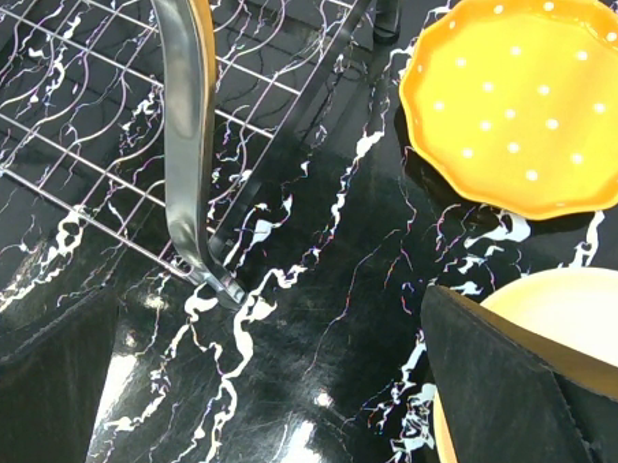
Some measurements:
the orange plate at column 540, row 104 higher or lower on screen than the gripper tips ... Higher.
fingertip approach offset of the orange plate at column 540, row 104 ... 10 inches.
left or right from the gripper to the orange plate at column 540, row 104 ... Right.
